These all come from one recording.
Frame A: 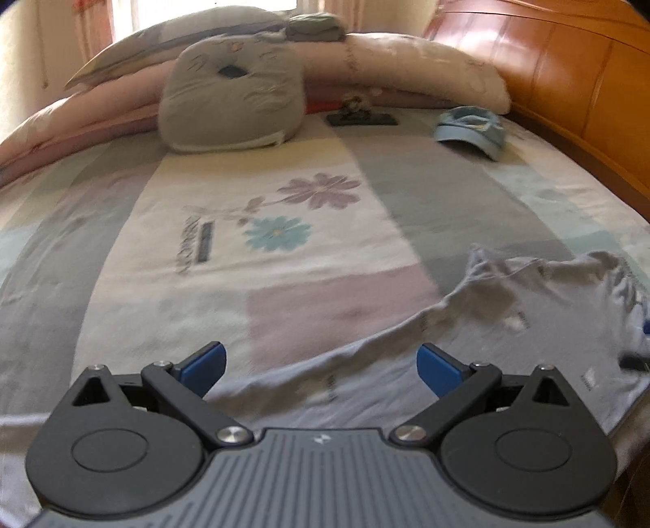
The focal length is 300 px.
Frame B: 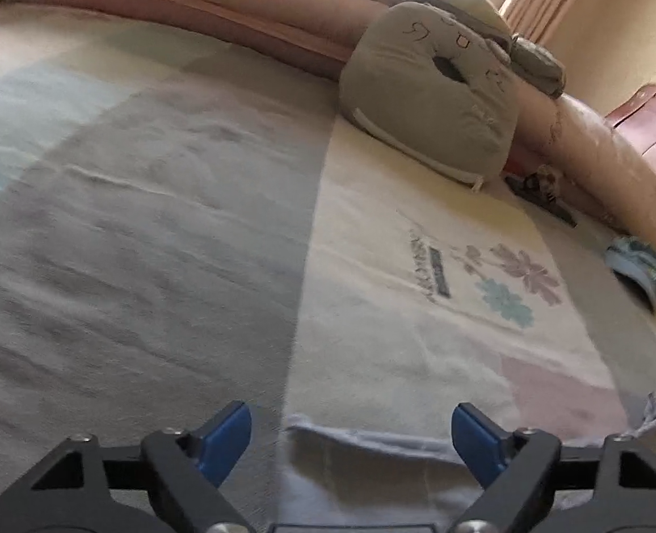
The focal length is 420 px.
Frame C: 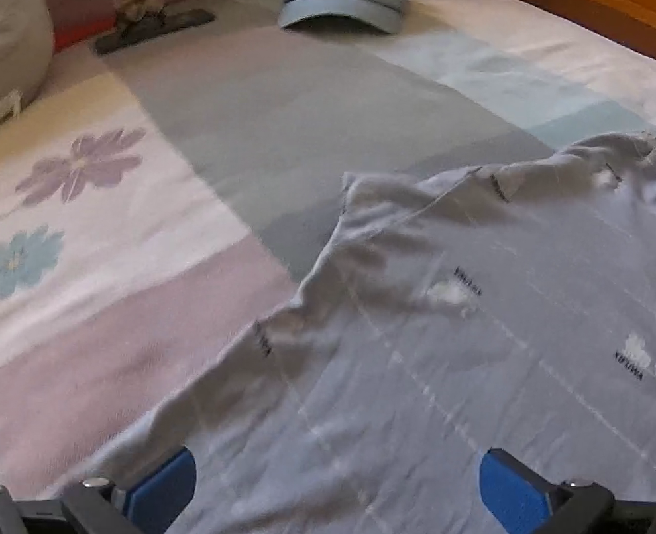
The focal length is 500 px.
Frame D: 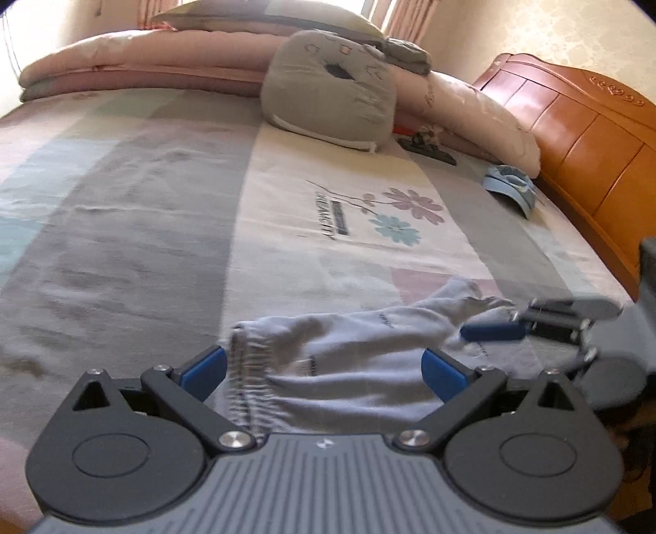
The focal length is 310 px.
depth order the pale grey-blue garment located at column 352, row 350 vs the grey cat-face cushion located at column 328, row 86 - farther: The grey cat-face cushion
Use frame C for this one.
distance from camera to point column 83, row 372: 209 mm
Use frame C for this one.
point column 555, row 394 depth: 195 mm
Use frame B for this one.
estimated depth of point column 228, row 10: 721 mm
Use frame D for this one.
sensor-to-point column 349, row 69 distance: 595 mm
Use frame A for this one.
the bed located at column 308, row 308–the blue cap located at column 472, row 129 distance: 551 mm
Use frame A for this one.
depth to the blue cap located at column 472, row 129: 537 mm
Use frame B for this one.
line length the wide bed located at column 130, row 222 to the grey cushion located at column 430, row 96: 495 mm
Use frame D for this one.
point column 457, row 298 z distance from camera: 303 mm
